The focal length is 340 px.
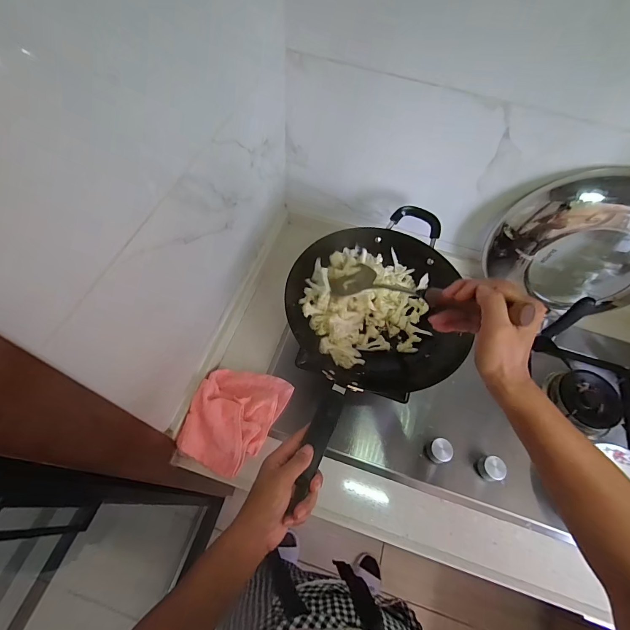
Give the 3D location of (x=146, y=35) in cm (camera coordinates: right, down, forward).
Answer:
(-16.5, -27.5, 33.3)

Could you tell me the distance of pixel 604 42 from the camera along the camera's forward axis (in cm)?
43.4

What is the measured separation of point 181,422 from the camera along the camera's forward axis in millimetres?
554

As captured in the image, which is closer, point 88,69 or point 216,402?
point 88,69

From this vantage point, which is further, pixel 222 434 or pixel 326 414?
pixel 222 434

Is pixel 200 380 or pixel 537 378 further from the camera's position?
pixel 537 378

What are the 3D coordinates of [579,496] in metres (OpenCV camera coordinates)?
(0.226, 0.155, 0.290)

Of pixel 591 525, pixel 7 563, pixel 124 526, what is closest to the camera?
pixel 591 525

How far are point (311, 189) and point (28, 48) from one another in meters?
0.51

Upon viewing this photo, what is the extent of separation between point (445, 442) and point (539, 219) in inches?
17.56

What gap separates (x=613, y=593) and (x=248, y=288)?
62.5 cm

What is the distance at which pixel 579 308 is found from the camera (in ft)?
1.90

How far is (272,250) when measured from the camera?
735 millimetres

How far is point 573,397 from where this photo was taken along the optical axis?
0.63m

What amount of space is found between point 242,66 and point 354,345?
44.4 cm

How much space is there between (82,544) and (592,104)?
1449 millimetres

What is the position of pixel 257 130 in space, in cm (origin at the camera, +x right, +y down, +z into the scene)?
(-9.1, -29.0, 53.3)

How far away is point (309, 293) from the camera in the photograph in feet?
2.01

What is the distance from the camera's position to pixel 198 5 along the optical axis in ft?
1.14

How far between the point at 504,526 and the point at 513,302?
1.430ft

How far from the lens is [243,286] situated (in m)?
0.67

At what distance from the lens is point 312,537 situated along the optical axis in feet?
4.11

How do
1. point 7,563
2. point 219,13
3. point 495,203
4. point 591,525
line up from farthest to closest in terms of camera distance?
point 495,203, point 7,563, point 219,13, point 591,525
